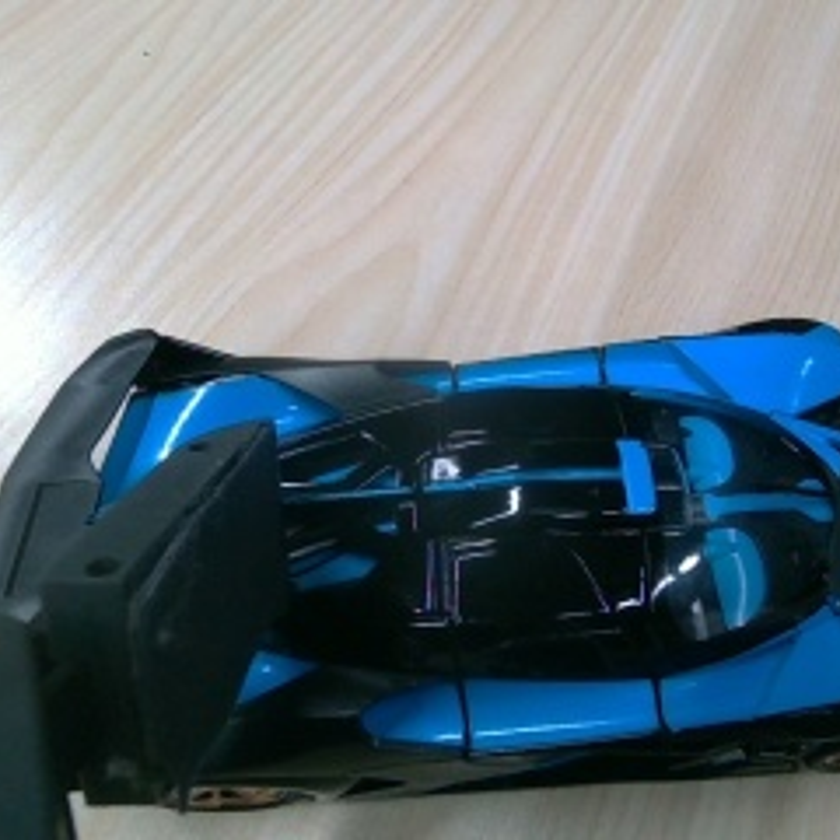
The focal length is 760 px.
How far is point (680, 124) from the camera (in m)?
0.20
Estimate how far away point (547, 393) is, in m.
0.10
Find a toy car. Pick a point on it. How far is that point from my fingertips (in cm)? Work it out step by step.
Where the fingertips would meet: at (552, 470), depth ~ 11.4 cm
Toy car: at (565, 621), depth ~ 8.8 cm
Forward = object depth - fingertip depth = 8.8 - 11.4 = -2.6 cm
Right of the fingertips ~ -0.1 cm
Down from the fingertips ~ 1.6 cm
Straight-line distance = sqrt(forward**2 + right**2 + down**2) = sqrt((-2.6)**2 + (-0.1)**2 + 1.6**2) = 3.1 cm
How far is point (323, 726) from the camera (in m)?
0.08
